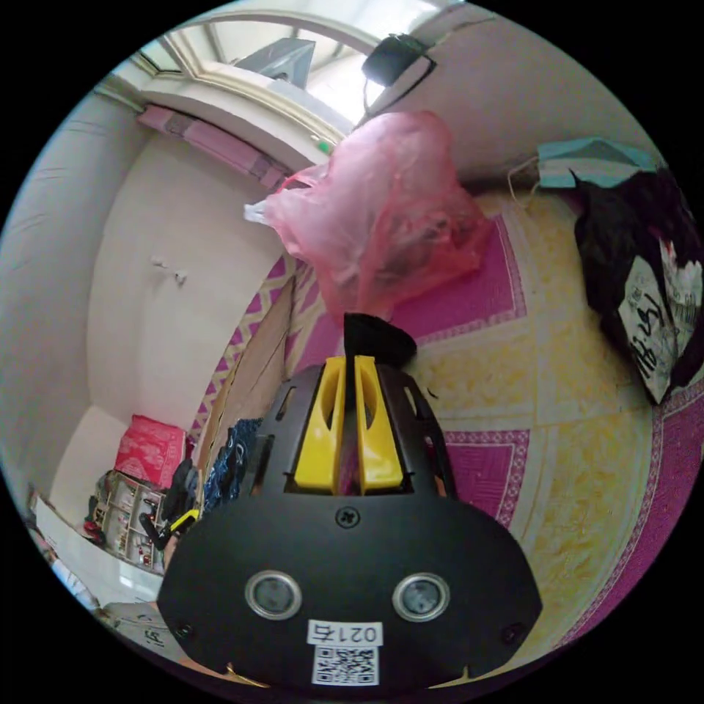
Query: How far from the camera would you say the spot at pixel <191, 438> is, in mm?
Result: Around 2726mm.
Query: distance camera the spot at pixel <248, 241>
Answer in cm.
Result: It's about 159.3cm away.
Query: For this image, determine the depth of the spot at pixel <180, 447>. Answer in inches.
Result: Its depth is about 96.6in.
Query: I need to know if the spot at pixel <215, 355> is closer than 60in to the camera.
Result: No
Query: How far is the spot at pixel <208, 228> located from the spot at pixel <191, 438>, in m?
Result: Close to 3.200m.
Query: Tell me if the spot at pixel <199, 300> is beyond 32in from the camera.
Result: Yes
